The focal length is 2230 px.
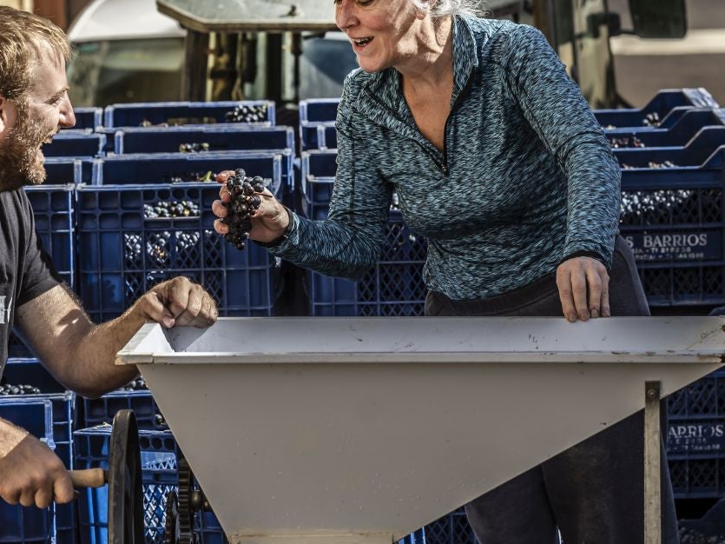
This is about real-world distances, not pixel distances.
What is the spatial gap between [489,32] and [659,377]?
3.38ft

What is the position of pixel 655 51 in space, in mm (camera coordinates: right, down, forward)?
(2686, -2021, 20422)

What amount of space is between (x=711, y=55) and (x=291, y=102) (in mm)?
12172

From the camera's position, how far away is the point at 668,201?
6.49m

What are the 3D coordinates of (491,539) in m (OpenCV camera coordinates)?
(0.26, 0.54, 4.55)

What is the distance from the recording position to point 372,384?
382 cm

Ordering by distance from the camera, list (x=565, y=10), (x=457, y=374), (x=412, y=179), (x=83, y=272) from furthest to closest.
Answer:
(x=565, y=10) → (x=83, y=272) → (x=412, y=179) → (x=457, y=374)

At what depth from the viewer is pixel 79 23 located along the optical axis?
41.4 feet

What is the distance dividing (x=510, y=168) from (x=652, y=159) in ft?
7.55

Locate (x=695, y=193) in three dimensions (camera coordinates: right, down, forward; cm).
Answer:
(98, -23, 652)

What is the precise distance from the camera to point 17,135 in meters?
4.38

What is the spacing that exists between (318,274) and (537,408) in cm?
196

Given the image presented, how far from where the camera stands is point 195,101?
8.46 m

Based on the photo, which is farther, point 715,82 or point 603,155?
point 715,82

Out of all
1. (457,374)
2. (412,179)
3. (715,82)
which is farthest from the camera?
(715,82)

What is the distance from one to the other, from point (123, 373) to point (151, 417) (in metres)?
1.48

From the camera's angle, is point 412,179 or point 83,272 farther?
point 83,272

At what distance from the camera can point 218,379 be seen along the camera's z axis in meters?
3.81

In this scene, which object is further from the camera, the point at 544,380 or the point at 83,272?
the point at 83,272

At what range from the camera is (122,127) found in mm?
7363

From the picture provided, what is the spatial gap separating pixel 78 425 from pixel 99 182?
0.83 m

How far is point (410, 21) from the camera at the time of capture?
4376 millimetres

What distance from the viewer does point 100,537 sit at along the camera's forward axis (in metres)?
5.48
